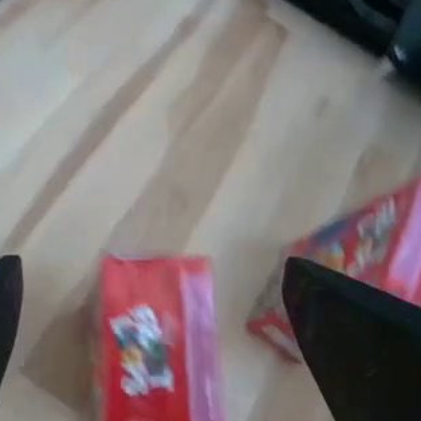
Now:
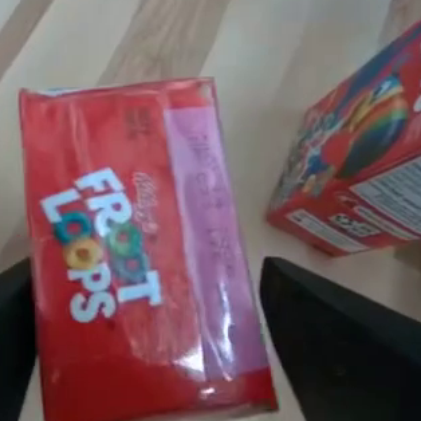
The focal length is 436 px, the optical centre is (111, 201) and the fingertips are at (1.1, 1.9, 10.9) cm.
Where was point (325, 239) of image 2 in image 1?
[287, 349]
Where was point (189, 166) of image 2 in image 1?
[193, 311]
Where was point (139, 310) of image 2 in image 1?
[164, 393]
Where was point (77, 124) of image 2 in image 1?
[133, 278]
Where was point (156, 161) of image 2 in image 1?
[175, 306]
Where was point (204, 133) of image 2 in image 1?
[203, 292]
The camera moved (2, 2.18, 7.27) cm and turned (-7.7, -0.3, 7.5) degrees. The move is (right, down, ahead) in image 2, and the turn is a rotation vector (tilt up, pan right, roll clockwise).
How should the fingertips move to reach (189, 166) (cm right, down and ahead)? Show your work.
Match in image 1: (193, 311)
Lens distortion: small
Without the rotation = (193, 311) rotated by (7.7, 0.3, -7.5) degrees = (203, 239)
Disparity in y = 239 - 166 = 73 px
Pixels from centre = 239 - 201 = 38 px
Depth = (focal length * move down - pixels from centre * move ahead) / disparity = (436 * 2.18 - 38 * 7.27) / 73 = (950.48 - 276.26) / 73 = 674.22 / 73 = 9.2 cm
Right of the camera = (x - centre x) * depth / focal length = (189 - 111) * 9.2 / 436 = 1.6 cm
Down from the camera = (y - centre y) * depth / focal length = (166 - 201) * 9.2 / 436 = -0.7 cm
From the fingertips = (right, down, depth) - fingertips = (1.6, -0.7, 9.2) - (1.1, 1.9, 10.9) = (0.5, -2.6, -1.7) cm
Is that point where the fingertips would close? no
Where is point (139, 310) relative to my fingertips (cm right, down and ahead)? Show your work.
Match in image 1: (164, 393)
Lens distortion: small
Without the rotation = (164, 393) rotated by (7.7, 0.3, -7.5) degrees = (184, 319)
Disparity in x = 184 - 139 = 45 px
Pixels from centre = 184 - 111 = 73 px
Depth = (focal length * move right - pixels from centre * move ahead) / disparity = (436 * 2 - 73 * 7.27) / 45 = (872 - 530.71) / 45 = 341.29 / 45 = 7.6 cm
Right of the camera = (x - centre x) * depth / focal length = (139 - 111) * 7.6 / 436 = 0.5 cm
Down from the camera = (y - centre y) * depth / focal length = (310 - 201) * 7.6 / 436 = 1.9 cm
From the fingertips = (right, down, depth) - fingertips = (0.5, 1.9, 7.6) - (1.1, 1.9, 10.9) = (-0.6, 0.0, -3.3) cm
Is that point where the fingertips would close? maybe
